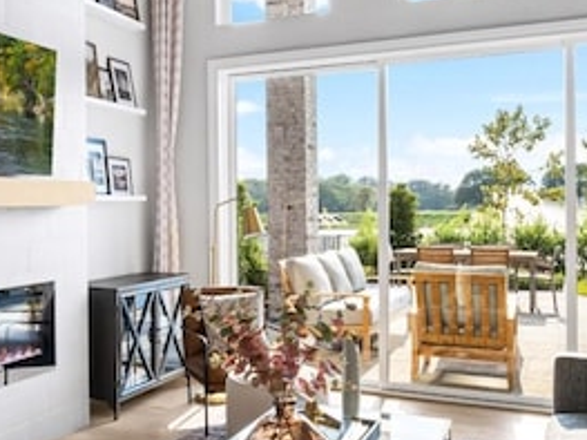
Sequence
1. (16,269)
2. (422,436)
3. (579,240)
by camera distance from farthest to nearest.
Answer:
(579,240) → (16,269) → (422,436)

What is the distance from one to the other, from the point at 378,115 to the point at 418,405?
1939mm

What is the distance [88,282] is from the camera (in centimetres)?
459

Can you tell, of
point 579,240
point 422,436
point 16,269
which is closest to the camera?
point 422,436

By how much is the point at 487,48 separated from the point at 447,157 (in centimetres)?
72

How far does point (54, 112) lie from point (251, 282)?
7.69 feet

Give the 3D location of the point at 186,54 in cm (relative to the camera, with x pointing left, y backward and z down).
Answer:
(83, -579, -125)

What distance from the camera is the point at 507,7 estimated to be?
5.13 m

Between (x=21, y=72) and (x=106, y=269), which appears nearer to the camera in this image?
(x=21, y=72)

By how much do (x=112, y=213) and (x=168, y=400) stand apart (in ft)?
4.43

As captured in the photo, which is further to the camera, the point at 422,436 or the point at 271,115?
the point at 271,115

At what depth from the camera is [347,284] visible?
5512 mm

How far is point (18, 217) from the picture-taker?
148 inches

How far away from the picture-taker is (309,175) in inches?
221

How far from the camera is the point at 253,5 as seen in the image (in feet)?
18.8

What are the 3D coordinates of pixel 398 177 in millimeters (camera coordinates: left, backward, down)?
(-673, -5391, -281)

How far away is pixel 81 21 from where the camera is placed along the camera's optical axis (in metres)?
4.32

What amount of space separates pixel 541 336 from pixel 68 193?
3109mm

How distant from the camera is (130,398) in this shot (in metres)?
4.77

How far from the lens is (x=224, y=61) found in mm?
5674

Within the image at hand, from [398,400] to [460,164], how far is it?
160 centimetres

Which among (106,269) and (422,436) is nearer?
(422,436)

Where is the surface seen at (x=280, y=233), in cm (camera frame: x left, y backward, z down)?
(12, -571, 10)
